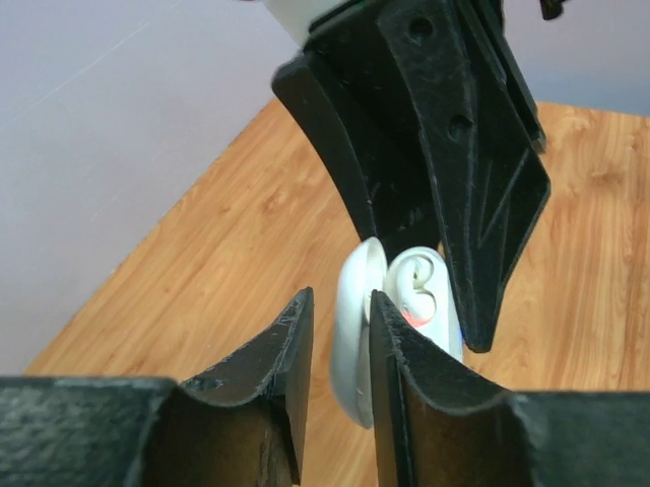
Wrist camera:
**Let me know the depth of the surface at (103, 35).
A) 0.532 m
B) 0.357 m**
A

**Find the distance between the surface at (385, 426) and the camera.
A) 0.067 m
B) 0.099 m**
B

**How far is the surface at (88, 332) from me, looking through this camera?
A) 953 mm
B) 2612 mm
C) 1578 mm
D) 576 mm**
D

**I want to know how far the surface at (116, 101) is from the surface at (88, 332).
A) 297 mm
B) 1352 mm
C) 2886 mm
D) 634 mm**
A

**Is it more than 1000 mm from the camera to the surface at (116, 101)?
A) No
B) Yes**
A

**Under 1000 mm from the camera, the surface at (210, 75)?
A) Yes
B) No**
A

